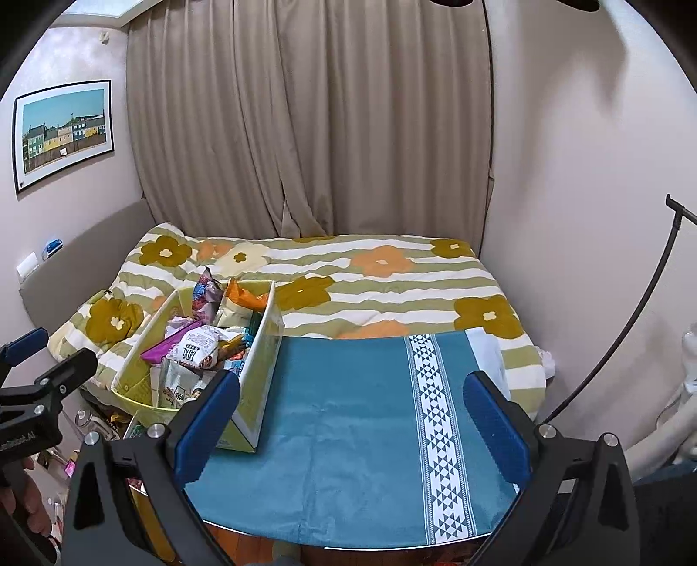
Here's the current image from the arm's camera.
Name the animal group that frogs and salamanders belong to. Amphibians
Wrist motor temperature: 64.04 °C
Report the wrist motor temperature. 64.04 °C
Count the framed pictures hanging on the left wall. There is one framed picture on the left wall.
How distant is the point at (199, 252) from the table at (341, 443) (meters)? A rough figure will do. Straight line: 1.3 m.
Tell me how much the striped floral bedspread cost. I can't tell what the bedspread cost from a photo.
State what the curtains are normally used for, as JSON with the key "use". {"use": "covering a window to block light and give privacy"}
